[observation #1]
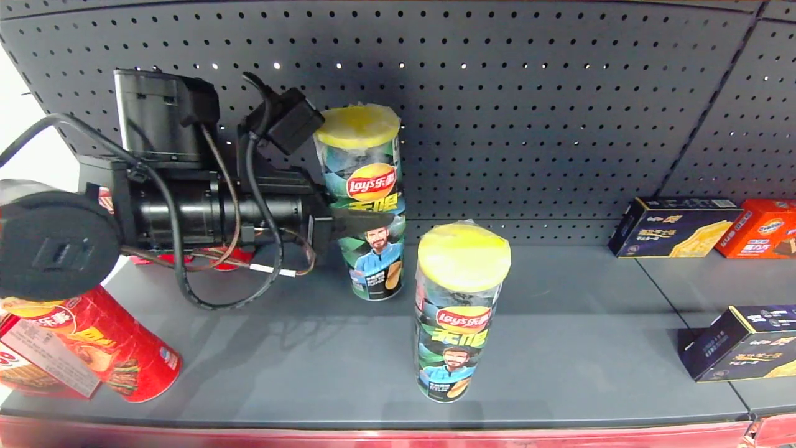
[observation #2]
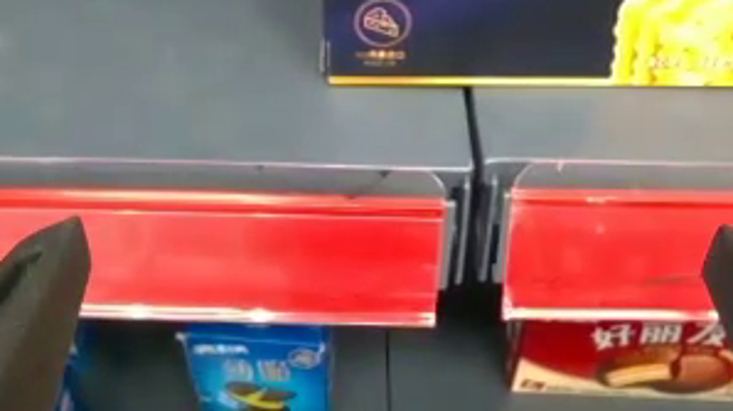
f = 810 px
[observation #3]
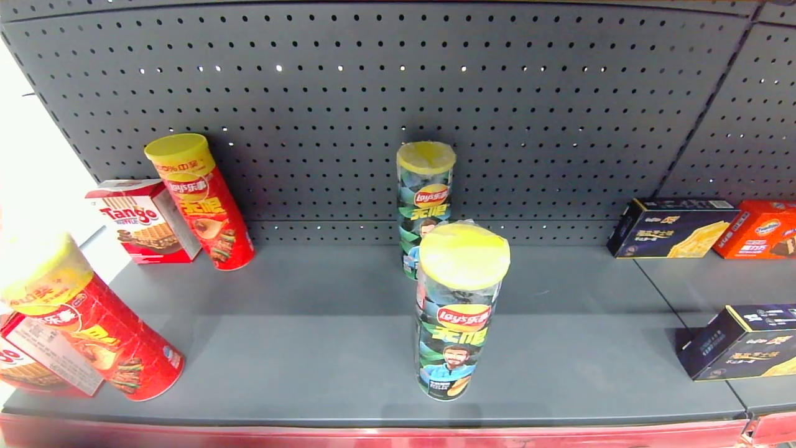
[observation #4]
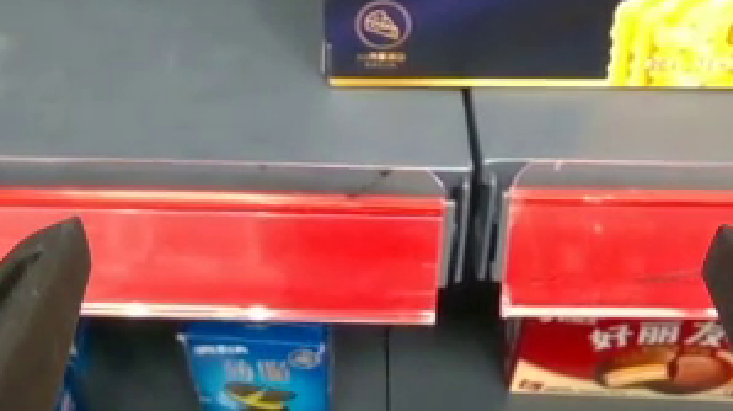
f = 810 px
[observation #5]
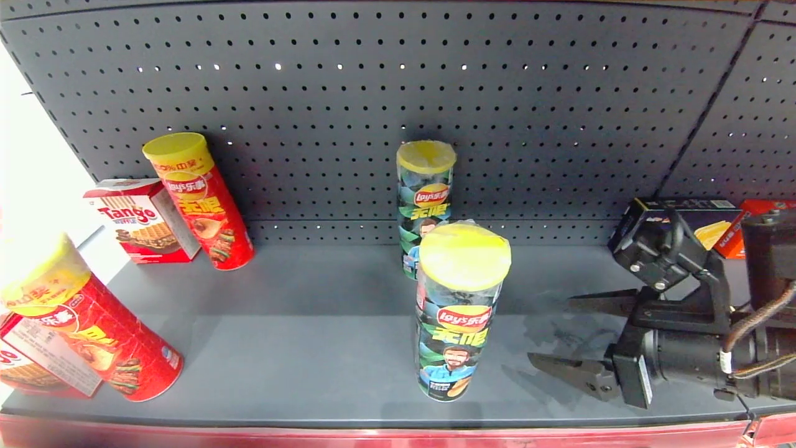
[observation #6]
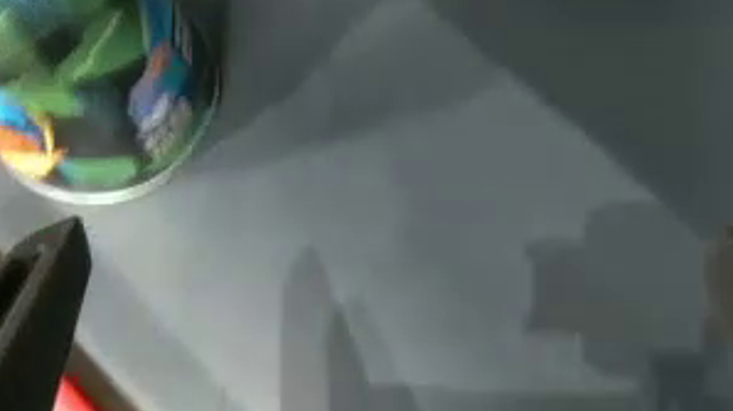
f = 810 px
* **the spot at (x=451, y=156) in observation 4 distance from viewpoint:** 9.3 inches
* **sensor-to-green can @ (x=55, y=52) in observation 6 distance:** 6.9 inches
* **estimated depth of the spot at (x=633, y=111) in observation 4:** 9.8 inches
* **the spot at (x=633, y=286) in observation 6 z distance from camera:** 8.7 inches
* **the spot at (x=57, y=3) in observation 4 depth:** 11.4 inches
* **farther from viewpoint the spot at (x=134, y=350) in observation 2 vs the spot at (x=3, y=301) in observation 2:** The spot at (x=134, y=350) in observation 2
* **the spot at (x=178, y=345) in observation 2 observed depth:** 24.7 inches
